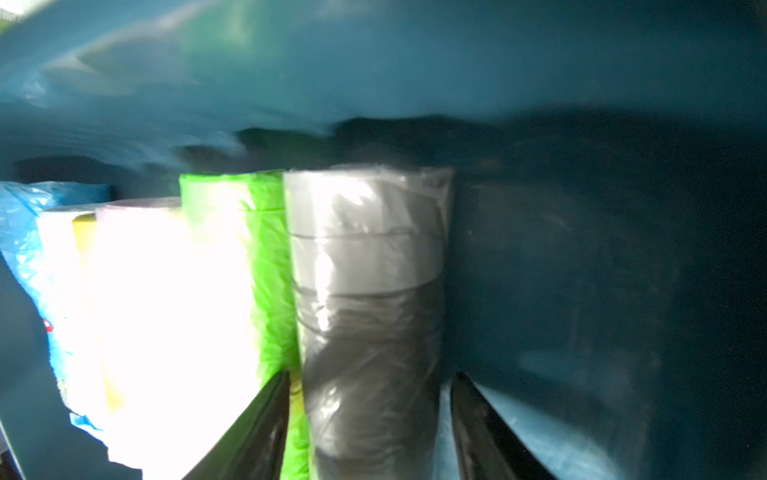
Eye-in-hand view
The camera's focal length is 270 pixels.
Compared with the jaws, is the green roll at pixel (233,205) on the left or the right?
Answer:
Easy: left.
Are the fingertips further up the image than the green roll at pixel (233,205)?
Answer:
No.
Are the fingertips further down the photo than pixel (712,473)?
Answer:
No.
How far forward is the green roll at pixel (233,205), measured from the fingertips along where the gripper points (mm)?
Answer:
Something like 9 millimetres.
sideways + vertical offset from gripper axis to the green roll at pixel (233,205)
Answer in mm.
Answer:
The gripper should go 40 millimetres to the left and 61 millimetres up.
